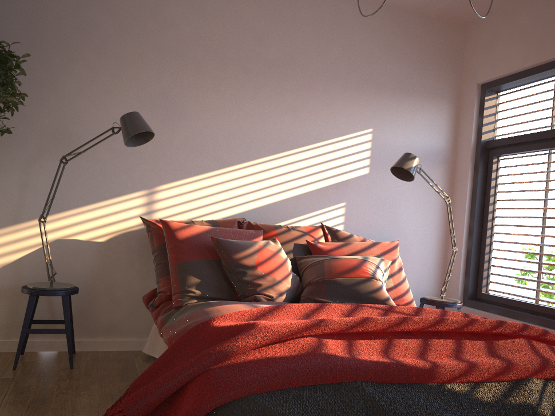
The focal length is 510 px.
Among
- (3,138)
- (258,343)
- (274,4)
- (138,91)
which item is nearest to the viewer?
(258,343)

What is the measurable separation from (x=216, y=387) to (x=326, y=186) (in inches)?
106

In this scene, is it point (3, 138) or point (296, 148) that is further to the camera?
point (296, 148)

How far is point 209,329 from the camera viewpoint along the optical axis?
7.07 feet

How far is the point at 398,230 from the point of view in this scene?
4.40 meters

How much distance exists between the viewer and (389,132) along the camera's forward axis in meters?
4.37

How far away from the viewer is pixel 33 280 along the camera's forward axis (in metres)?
3.44

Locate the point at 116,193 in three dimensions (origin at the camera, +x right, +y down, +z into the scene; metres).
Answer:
(-1.14, -0.10, 3.63)

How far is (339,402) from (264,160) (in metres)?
2.54

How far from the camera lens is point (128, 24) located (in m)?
3.66

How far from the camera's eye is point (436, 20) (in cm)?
453

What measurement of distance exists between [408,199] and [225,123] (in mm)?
1735

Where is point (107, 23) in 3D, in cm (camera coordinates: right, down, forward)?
(-118, -128, 362)

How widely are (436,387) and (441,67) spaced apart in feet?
11.1

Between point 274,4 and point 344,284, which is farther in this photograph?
point 274,4

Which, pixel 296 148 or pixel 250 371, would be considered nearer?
pixel 250 371

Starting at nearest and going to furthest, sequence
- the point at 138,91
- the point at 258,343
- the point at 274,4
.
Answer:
the point at 258,343 < the point at 138,91 < the point at 274,4

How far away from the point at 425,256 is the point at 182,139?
92.4 inches

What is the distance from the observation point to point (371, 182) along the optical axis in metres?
4.31

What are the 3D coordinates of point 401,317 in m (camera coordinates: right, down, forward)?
(0.53, 0.46, 2.12)

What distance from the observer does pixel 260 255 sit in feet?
10.5

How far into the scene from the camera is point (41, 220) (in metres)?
3.28

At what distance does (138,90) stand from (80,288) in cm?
146
